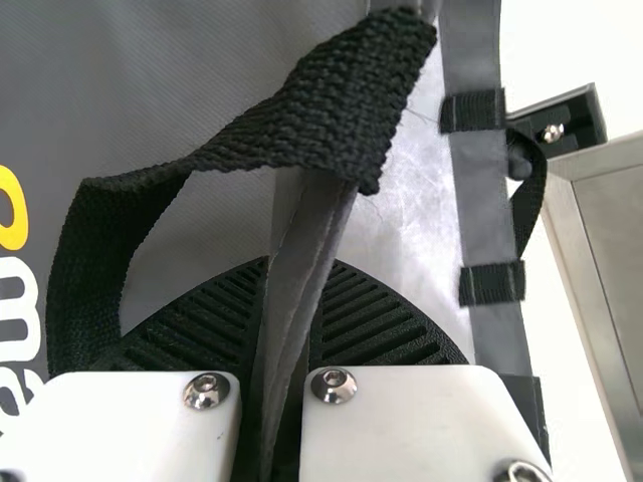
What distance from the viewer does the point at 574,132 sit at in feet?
0.919

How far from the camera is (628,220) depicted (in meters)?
0.410

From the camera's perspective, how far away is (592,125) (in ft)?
0.900

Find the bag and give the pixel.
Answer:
(101,90)

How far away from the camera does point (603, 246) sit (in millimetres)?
434

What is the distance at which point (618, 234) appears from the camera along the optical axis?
421mm

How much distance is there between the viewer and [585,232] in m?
0.440

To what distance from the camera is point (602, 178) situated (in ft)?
1.351
